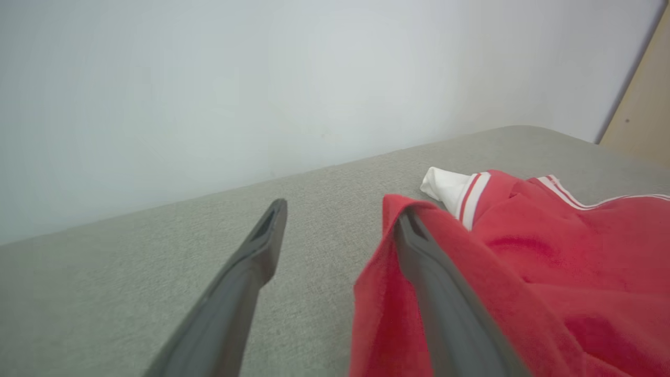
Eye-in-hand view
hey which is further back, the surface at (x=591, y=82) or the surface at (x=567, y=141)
The surface at (x=591, y=82).

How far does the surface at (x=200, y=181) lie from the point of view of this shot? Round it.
46 cm.

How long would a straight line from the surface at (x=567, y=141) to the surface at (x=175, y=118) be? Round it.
72 cm.

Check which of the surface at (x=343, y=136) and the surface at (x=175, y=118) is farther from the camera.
The surface at (x=343, y=136).

